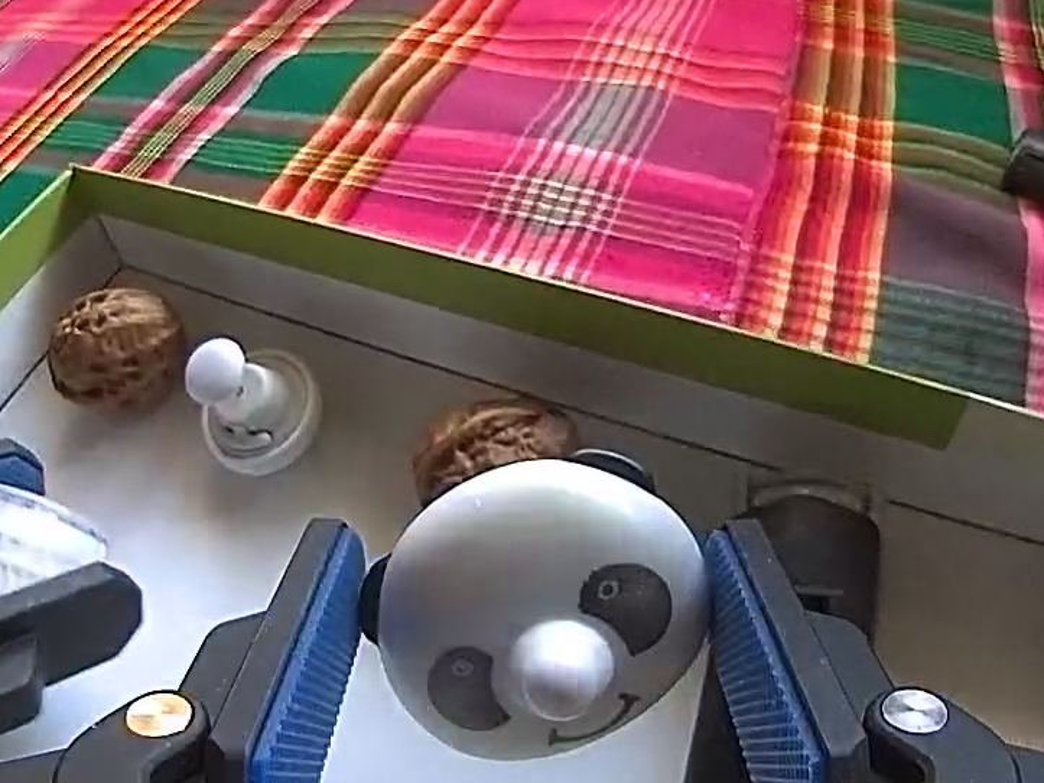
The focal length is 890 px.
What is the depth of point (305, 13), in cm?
30.7
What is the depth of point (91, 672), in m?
0.146
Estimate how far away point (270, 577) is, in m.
0.158
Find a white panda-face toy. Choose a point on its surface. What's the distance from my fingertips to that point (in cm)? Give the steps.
Where the fingertips would meet: at (532, 564), depth ~ 12.9 cm
White panda-face toy: at (543, 598), depth ~ 10.7 cm
Forward = object depth - fingertip depth = 10.7 - 12.9 = -2.2 cm
Right of the fingertips ~ 0.1 cm
Down from the fingertips ~ -0.2 cm
Total distance = sqrt(forward**2 + right**2 + down**2) = sqrt((-2.2)**2 + 0.1**2 + (-0.2)**2) = 2.2 cm
